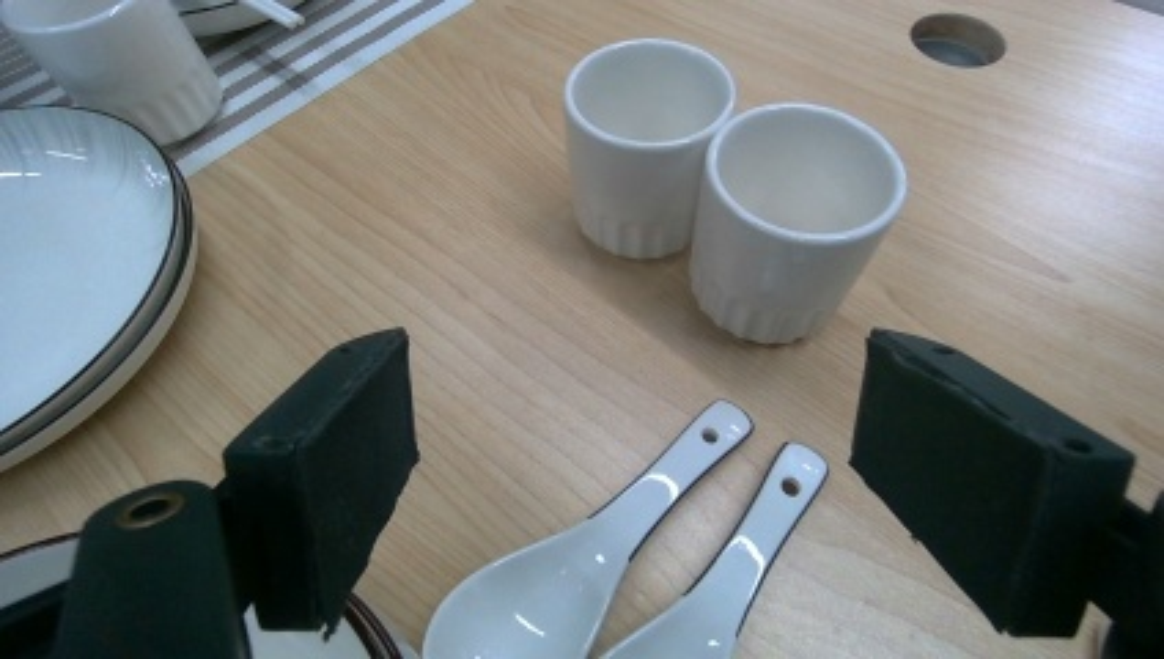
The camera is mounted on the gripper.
Along its longest axis, the white cup at (802, 196) measures 8.5 centimetres.
From the image, the width of the white cup at (802, 196) is estimated at 5.9 centimetres.
